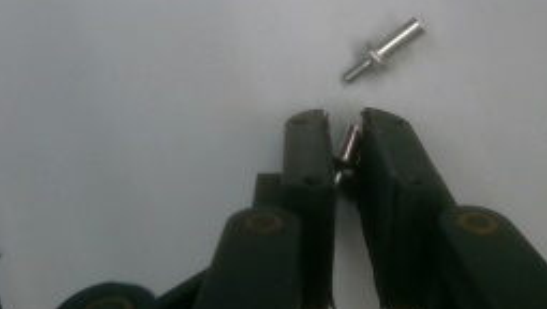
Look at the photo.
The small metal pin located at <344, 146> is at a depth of 10 centimeters.
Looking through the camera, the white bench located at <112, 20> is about 11 centimeters away.
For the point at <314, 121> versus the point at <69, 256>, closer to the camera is the point at <314, 121>.
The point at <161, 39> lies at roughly 11 centimeters from the camera.
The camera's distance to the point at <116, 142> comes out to 11 centimeters.
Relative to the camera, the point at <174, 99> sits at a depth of 11 centimeters.
